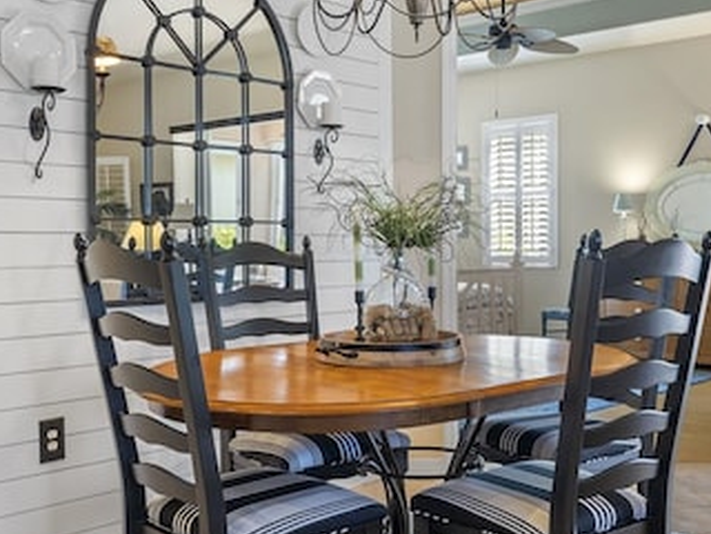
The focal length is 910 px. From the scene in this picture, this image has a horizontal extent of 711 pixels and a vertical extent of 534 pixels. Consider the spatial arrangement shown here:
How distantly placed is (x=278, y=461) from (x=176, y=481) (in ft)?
1.93

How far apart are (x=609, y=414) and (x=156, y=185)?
10.1ft

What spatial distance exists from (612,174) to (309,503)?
269 inches

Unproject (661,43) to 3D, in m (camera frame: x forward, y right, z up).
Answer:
(7.78, 2.67, 1.95)

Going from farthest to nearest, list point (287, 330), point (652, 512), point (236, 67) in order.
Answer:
point (236, 67) > point (287, 330) > point (652, 512)

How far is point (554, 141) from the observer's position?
856cm

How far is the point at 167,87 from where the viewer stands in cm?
320

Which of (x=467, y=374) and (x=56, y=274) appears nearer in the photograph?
(x=467, y=374)

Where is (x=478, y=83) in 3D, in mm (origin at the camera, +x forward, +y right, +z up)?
(9085, 1246, 1845)

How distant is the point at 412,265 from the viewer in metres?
3.85

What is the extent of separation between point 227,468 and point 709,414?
11.8ft

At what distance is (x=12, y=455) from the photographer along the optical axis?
286 cm

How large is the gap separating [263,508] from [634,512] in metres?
0.81

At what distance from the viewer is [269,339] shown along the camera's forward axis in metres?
3.51

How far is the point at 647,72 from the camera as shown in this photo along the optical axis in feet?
26.0

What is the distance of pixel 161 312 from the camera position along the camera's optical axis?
3.22 meters

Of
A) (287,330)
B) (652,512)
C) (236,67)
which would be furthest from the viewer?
(236,67)

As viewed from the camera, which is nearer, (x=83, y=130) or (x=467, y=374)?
(x=467, y=374)

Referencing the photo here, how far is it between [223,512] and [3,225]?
4.74 feet

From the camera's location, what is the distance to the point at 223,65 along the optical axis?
3.36 metres

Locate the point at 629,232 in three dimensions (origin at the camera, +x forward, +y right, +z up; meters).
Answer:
(8.06, 2.47, 0.31)

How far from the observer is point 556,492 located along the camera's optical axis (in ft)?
5.91

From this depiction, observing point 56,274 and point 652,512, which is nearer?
point 652,512
